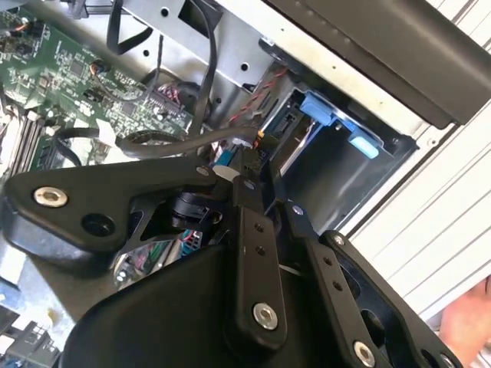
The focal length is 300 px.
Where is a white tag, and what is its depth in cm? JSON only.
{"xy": [106, 132], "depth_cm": 20.2}
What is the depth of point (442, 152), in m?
0.320
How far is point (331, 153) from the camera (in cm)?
24.6
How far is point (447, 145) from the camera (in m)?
0.316
